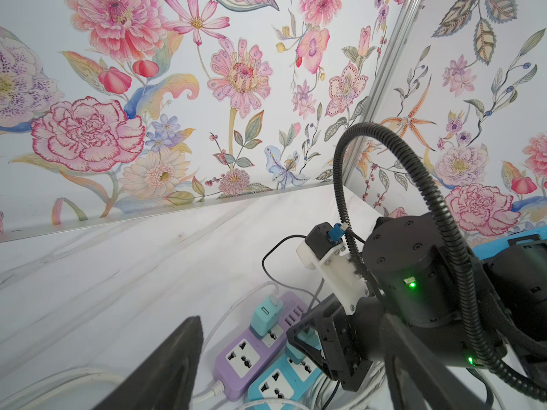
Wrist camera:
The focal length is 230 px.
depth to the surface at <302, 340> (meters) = 0.279
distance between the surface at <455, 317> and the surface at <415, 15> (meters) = 0.820
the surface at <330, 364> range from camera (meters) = 0.227
